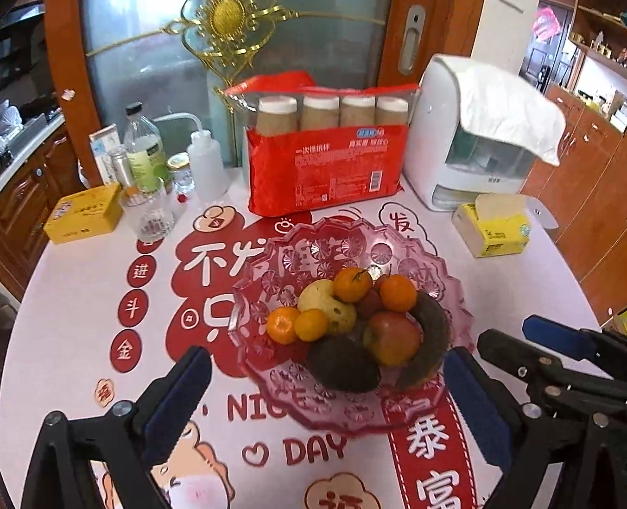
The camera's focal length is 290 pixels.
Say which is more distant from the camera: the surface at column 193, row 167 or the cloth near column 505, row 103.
The surface at column 193, row 167
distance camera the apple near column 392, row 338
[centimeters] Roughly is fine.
28 cm
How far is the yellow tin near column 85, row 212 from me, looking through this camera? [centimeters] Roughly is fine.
41 cm
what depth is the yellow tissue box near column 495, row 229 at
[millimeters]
428 mm
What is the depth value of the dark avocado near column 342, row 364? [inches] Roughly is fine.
10 in
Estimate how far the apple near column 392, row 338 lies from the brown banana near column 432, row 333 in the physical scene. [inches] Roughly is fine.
2 in
